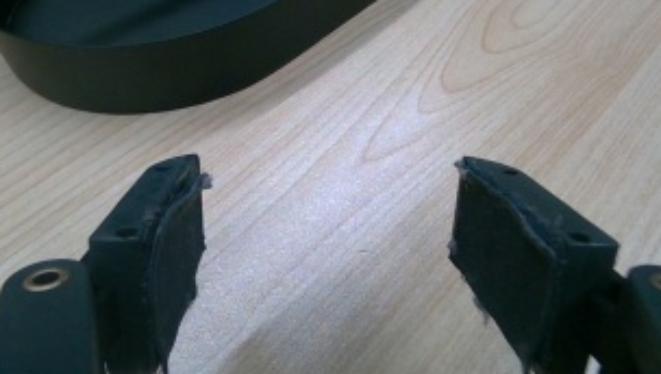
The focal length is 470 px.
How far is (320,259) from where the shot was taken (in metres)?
0.136

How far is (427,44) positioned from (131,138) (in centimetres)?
12.1

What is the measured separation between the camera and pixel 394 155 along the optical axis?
0.159 m

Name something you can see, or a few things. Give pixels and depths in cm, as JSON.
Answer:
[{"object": "tray wall", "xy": [183, 75], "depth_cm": 16.0}]

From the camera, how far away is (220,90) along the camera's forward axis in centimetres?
17.1

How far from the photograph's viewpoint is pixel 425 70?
0.184 metres

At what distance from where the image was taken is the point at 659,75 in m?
0.182

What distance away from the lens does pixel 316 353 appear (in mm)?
121

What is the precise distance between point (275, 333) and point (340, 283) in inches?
0.87

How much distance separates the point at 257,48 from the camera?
169mm

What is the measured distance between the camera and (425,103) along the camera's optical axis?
0.568 feet

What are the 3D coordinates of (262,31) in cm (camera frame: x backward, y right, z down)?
(-16.5, -2.5, -5.6)

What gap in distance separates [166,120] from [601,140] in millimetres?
149

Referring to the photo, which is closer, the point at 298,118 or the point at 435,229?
the point at 435,229

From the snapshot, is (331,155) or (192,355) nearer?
(192,355)

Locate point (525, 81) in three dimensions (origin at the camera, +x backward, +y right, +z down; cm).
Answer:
(-18.0, 7.1, -3.9)

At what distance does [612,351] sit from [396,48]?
146mm

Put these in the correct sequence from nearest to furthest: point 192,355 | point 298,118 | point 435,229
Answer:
point 192,355 → point 435,229 → point 298,118
